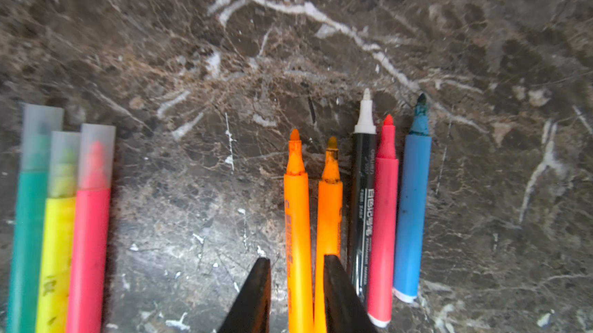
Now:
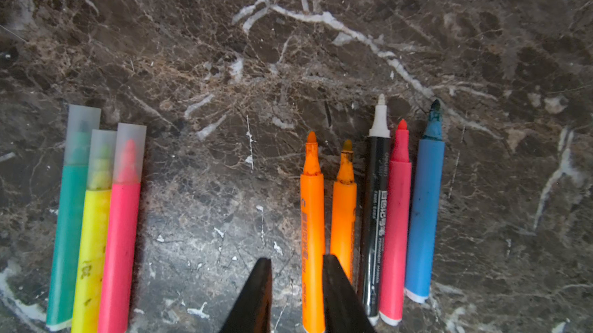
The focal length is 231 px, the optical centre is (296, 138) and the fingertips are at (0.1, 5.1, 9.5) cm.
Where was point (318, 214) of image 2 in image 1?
[303, 215]
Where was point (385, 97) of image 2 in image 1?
[371, 91]
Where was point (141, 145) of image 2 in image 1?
[109, 148]
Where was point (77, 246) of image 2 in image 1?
[38, 260]
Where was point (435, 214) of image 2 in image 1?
[423, 211]
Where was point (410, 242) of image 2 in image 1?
[398, 241]
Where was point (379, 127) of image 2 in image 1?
[365, 122]
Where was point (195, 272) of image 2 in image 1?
[173, 281]
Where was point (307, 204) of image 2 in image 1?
[292, 205]
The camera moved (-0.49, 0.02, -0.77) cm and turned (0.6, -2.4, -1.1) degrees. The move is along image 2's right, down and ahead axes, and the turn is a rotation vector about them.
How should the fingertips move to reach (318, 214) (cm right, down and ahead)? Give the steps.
Same point in image 1: (303, 215)
Lens distortion: small
With the camera's turn undone = (303, 215) rotated by (-0.6, 2.4, 1.1) degrees = (311, 218)
Disparity in x = 311 − 318 = -7 px, too small to triangulate
Depth ≈ 14.6 cm
Right of the camera ≈ 1.4 cm
Down from the camera ≈ 4.5 cm
From the fingertips = (right, down, depth) − fingertips = (1.4, 4.5, 14.6) − (0.1, 5.1, 9.5) = (1.3, -0.6, 5.1) cm
If I closed now, would that point be between the fingertips? no
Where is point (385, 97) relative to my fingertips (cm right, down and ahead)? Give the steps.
Same point in image 1: (371, 91)
Lens distortion: small
With the camera's turn undone = (371, 91) rotated by (-0.6, 2.4, 1.1) degrees = (383, 94)
Disparity in y = 94 − 97 = -3 px, too small to triangulate
Depth ≈ 15.9 cm
Right of the camera ≈ 6.2 cm
Down from the camera ≈ -2.6 cm
From the fingertips = (right, down, depth) − fingertips = (6.2, -2.6, 15.9) − (0.1, 5.1, 9.5) = (6.1, -7.7, 6.4) cm
If I closed now, would that point be between the fingertips? no
